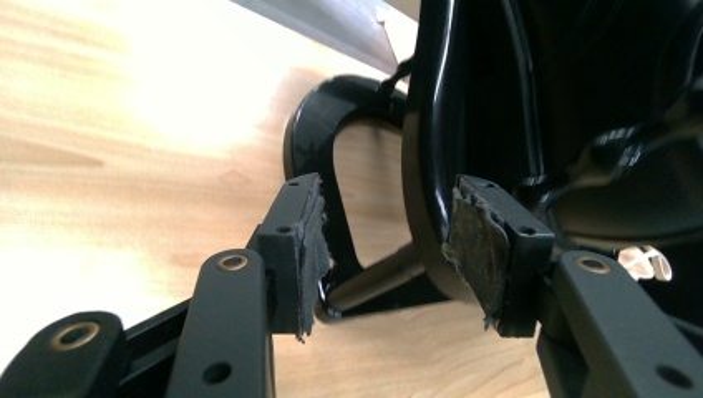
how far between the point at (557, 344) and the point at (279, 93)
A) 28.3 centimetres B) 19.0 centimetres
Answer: A
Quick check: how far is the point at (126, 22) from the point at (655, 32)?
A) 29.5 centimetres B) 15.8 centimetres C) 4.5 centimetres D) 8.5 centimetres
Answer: A
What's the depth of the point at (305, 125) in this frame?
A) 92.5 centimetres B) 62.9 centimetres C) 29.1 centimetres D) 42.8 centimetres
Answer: C
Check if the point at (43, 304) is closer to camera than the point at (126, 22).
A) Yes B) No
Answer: A
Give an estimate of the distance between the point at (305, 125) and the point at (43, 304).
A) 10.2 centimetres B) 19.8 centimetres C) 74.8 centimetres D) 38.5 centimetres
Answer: B
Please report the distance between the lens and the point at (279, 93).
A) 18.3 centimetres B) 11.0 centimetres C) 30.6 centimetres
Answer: C
